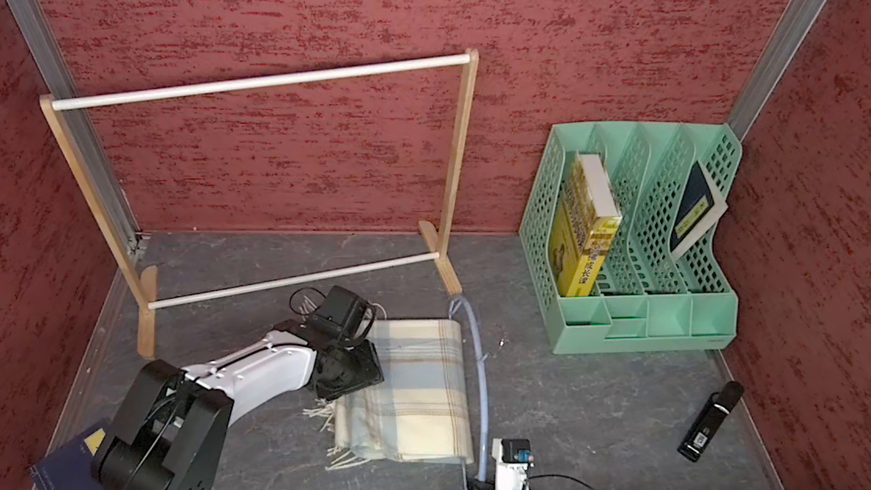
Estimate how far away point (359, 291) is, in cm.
113.2
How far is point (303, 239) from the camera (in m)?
1.232
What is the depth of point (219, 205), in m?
1.219
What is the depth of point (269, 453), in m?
0.923
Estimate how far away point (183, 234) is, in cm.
123.8
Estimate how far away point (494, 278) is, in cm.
116.6
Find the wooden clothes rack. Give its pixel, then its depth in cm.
(150, 306), 108.2 cm
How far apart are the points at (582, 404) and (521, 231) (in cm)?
40.5
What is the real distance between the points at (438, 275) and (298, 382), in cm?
55.4
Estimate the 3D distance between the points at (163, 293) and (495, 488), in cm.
74.2
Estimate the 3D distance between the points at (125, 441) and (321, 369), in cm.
25.5
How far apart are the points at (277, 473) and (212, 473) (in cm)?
39.6
